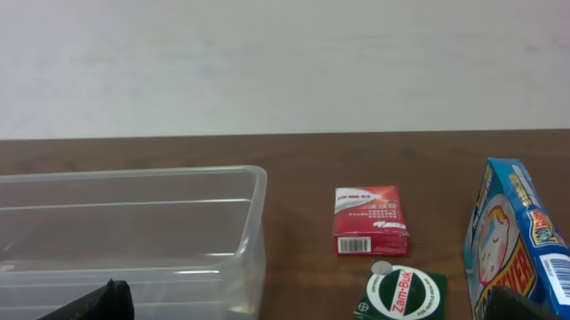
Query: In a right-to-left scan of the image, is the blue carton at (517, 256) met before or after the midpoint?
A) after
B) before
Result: B)
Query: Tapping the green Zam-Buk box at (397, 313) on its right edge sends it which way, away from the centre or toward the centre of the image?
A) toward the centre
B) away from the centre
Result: A)
